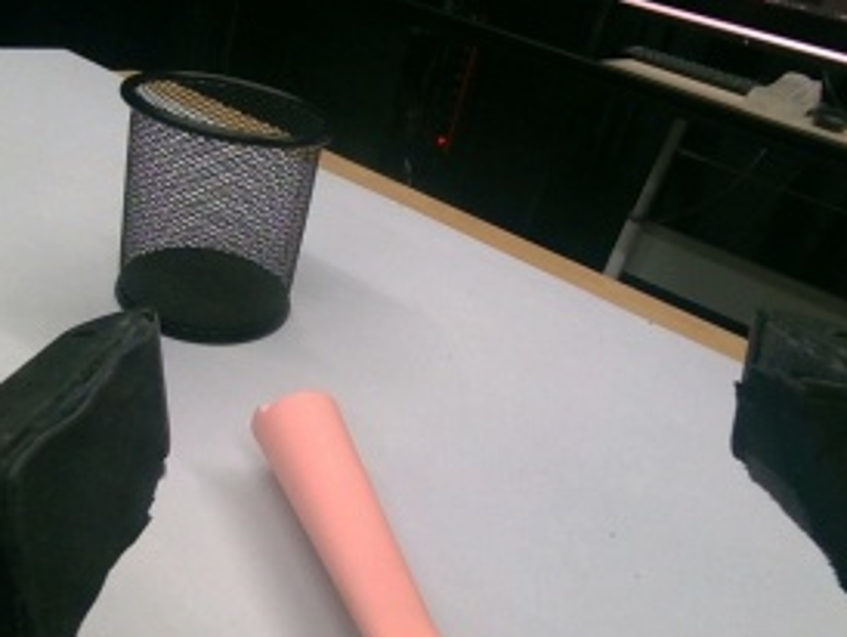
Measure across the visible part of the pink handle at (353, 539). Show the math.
True size: about 2.0 cm
Edge pixels: (322, 555), (386, 523)
Size in the image = sqrt((386 - 322)^2 + (555 - 523)^2) = 72 px
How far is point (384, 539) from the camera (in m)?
0.193
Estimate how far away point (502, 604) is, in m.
0.217
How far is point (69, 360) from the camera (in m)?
0.077
